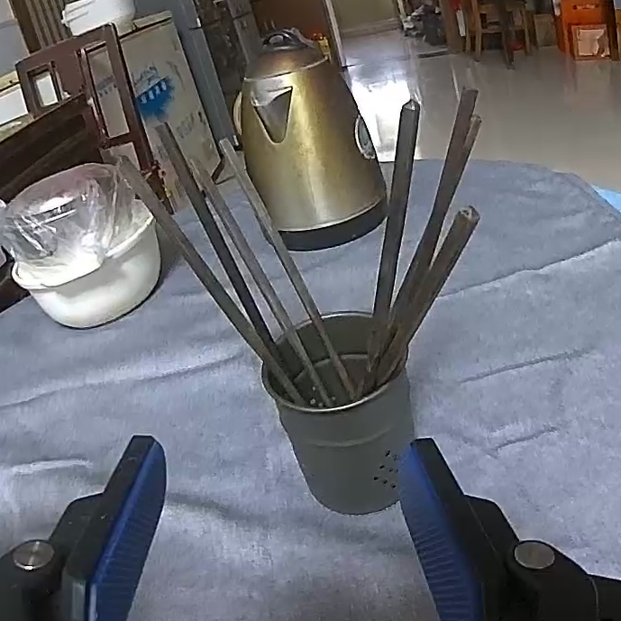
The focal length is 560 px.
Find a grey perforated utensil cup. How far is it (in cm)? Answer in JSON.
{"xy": [344, 419], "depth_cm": 27.0}
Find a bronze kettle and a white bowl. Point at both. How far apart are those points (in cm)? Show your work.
Bronze kettle: at (313, 158), depth ≈ 56.0 cm
White bowl: at (96, 279), depth ≈ 55.5 cm
Offset in the image plane ≈ 25.7 cm
Depth offset = 56.0 − 55.5 = 0.5 cm
Straight-line distance = √(offset in the image plane² + depth offset²) = √(25.7² + 0.5²) = 25.7 cm
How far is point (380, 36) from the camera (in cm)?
449.6
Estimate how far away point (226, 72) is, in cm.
298.4
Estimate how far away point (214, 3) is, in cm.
297.0
